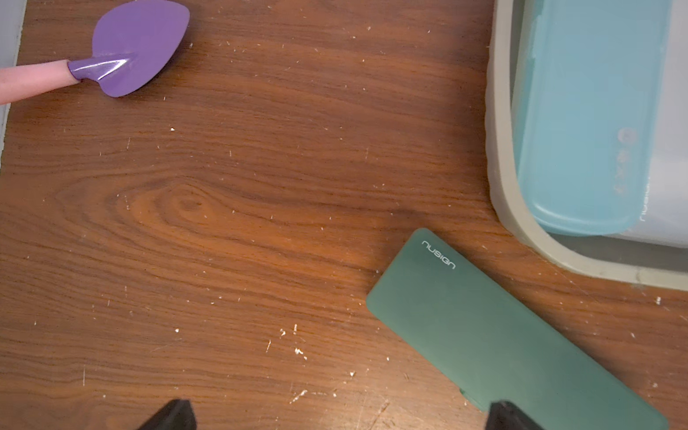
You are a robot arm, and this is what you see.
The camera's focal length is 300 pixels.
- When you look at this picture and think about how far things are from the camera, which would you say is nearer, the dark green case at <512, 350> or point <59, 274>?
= dark green case at <512, 350>
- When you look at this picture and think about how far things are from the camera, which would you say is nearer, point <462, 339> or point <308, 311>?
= point <462, 339>
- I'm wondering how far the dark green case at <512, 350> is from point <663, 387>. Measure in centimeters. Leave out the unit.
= 12.4
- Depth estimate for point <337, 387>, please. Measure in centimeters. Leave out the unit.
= 22.6
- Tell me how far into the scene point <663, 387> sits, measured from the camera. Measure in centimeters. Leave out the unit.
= 21.3
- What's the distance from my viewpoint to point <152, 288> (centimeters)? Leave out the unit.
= 24.4
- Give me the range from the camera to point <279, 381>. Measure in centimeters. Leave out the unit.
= 22.9
